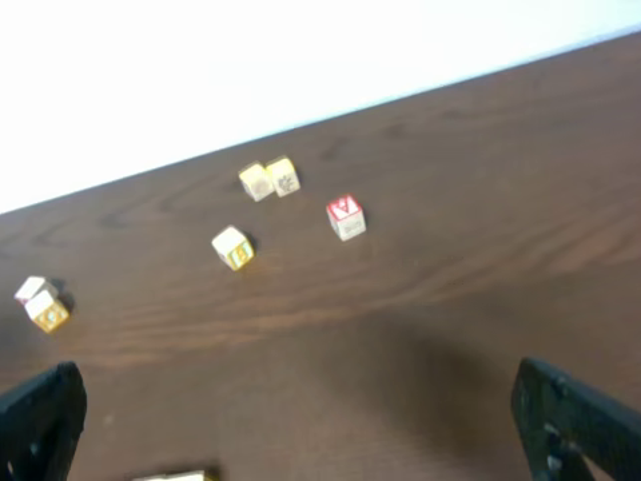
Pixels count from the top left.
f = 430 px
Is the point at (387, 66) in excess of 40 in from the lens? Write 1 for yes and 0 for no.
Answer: 0
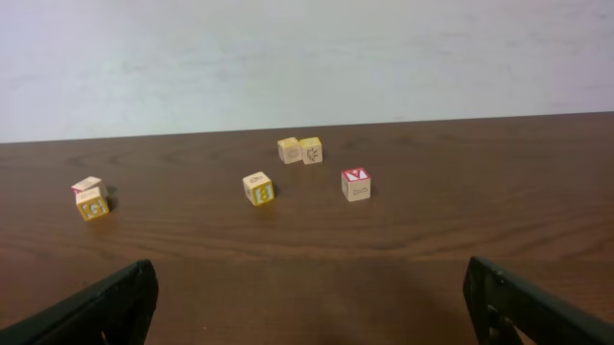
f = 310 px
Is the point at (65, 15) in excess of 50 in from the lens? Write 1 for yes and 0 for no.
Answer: 0
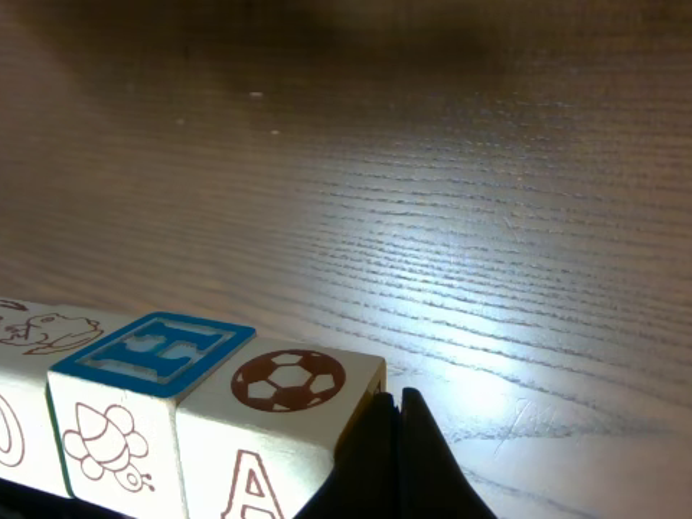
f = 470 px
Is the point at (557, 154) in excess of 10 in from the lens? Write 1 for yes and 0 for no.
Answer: 0
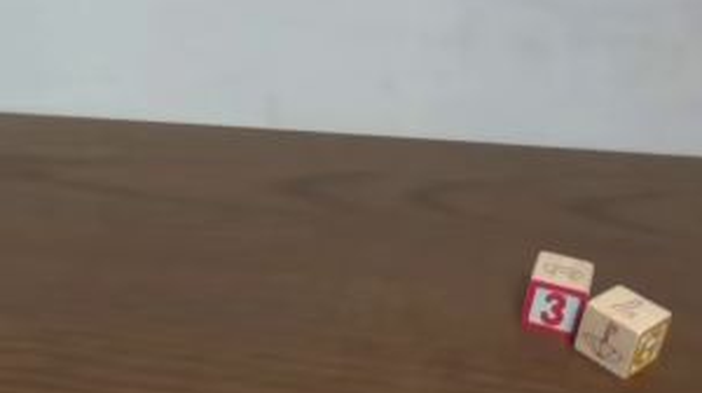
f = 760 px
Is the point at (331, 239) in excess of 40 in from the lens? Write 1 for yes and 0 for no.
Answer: 0
